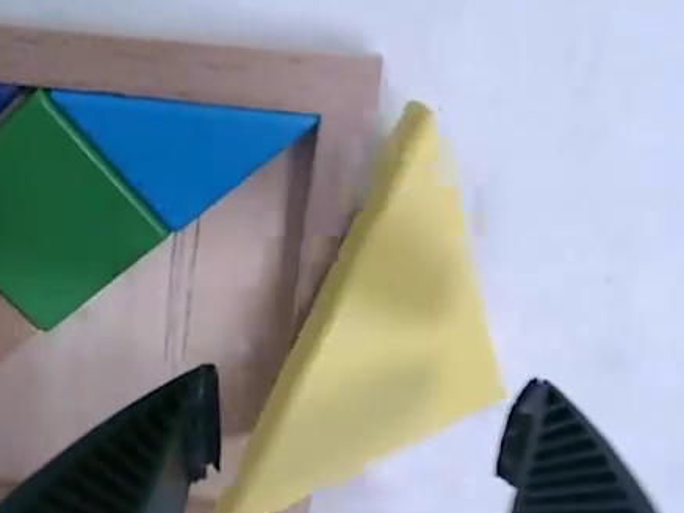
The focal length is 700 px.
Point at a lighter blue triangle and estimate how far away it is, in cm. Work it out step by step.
Position in the image: (174, 144)
Edges: (171, 229), (184, 102)
Apparent size = sqrt((184 - 171)**2 + (229 - 102)**2) = 128 px
Actual size ~ 2.5 cm
Distance = focal length * actual size / apparent size = 700 * 2.5 / 128 = 13.7 cm
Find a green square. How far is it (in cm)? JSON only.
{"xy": [35, 208], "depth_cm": 13.5}
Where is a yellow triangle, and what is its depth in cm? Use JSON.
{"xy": [387, 333], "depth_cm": 14.8}
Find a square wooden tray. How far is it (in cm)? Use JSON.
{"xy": [345, 144], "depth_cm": 13.1}
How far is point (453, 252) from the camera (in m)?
0.143
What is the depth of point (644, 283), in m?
0.145
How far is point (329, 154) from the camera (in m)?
0.131
